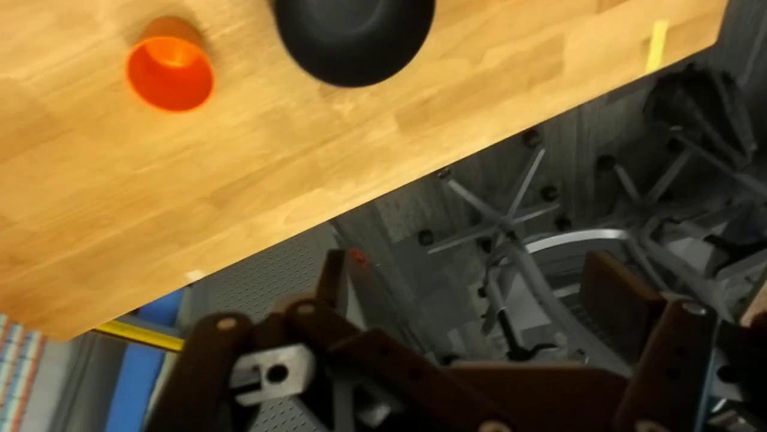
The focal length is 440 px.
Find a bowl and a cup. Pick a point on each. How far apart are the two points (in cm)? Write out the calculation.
Bowl: at (356, 42), depth ~ 51.7 cm
Cup: at (171, 66), depth ~ 47.8 cm
Offset in the image plane ~ 20.4 cm
Depth offset = 51.7 - 47.8 = 3.9 cm
Distance = sqrt(offset in the image plane**2 + depth offset**2) = sqrt(20.4**2 + 3.9**2) = 20.8 cm
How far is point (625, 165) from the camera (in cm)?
203.4
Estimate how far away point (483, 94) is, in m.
0.65
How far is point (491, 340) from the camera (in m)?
2.83
